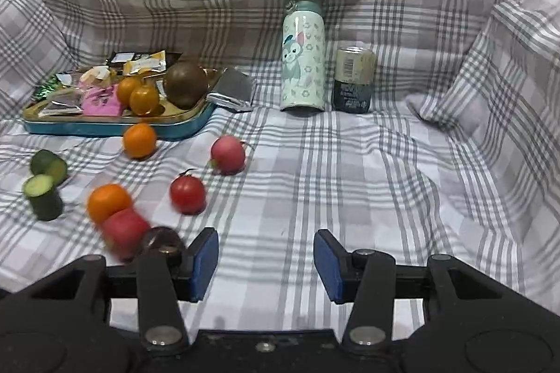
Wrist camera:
Hey, how wide's the pink-red round fruit at <228, 153>? Roughly is fine. 4 centimeters.
How wide does the hand have to open to take the red tomato at <187, 189>? Roughly is fine. 3 centimeters.
Check which of the silver packet at <231, 92> and the red tomato at <187, 189> is farther from the camera. The silver packet.
camera to the dark brown round fruit at <184, 84> distance pls
Roughly is fine. 45 centimeters.
At what distance from the camera does the pink-red round fruit at <228, 153> appear? Roughly is fine. 35 centimeters.
